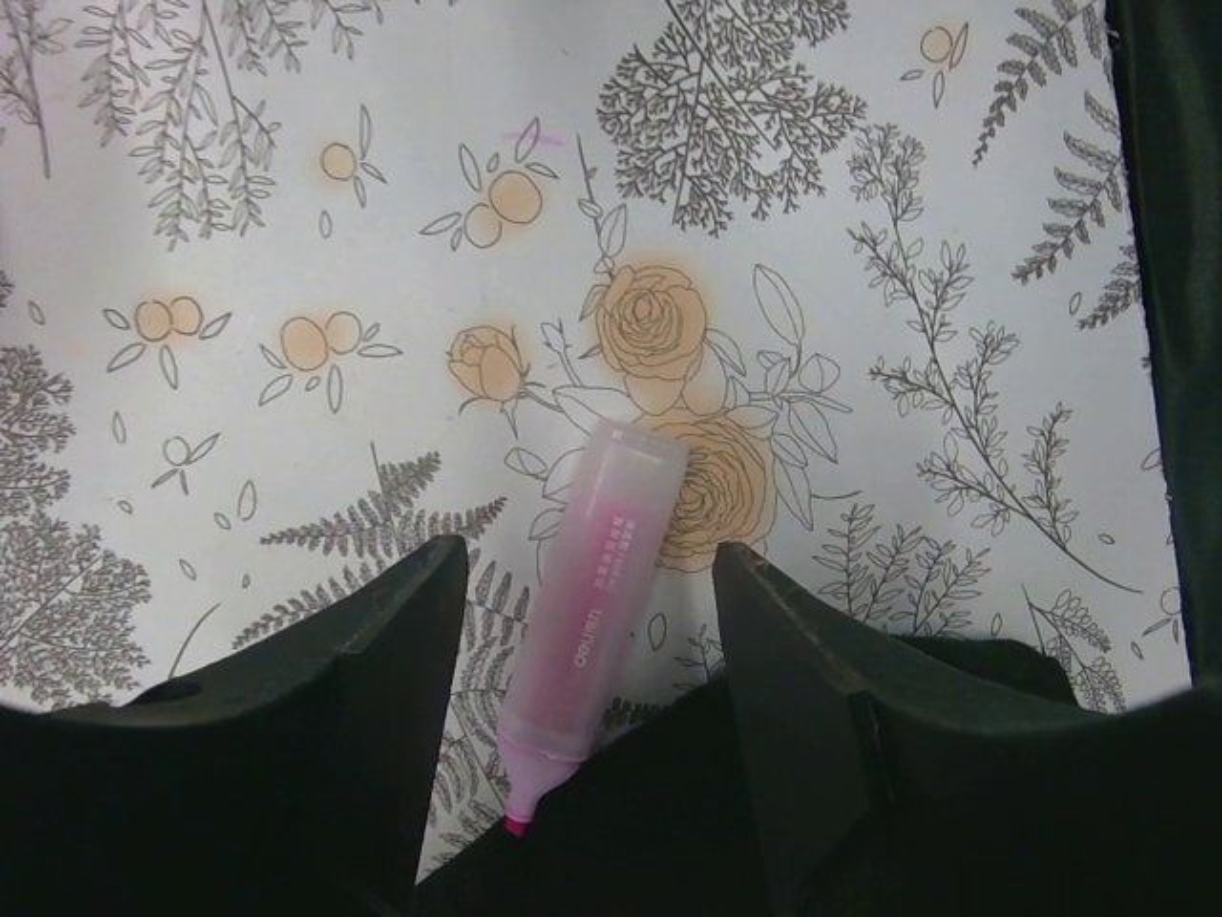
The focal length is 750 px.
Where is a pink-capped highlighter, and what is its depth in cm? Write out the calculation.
Position in the image: (592, 600)
Endpoints: (517, 834), (643, 431)
Apparent size = √((643 - 517)² + (834 - 431)²) = 422 px
Physical size ≈ 10.1 cm
Depth = focal length · physical size / apparent size = 750 · 10.1 / 422 = 18.0 cm
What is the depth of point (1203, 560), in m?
0.18
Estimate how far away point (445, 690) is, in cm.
13.1
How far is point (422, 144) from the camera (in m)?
0.17
